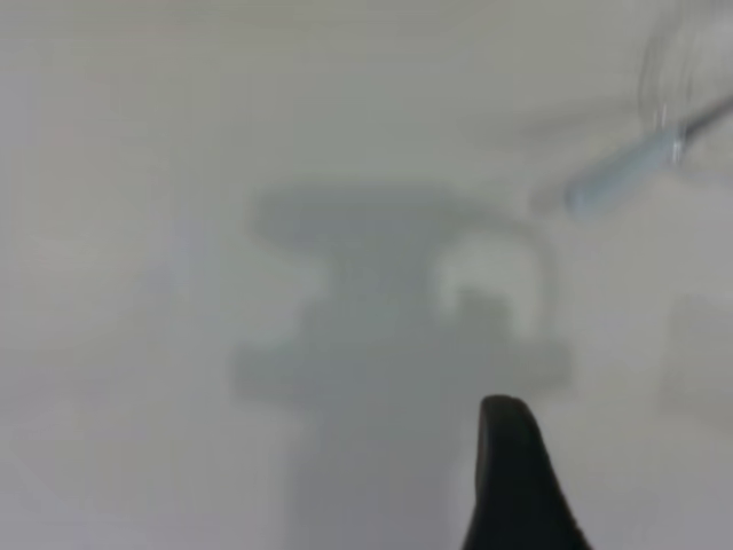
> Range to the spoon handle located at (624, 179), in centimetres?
33.3 cm, roughly.
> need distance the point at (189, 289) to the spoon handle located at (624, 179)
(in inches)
Estimated: 8.4 in.
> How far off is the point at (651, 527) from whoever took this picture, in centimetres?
Somewhere near 33.7 cm.
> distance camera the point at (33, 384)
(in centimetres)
It's about 34.6 cm away.
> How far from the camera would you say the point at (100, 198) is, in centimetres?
Somewhere near 34.2 cm.
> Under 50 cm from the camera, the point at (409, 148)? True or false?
True.
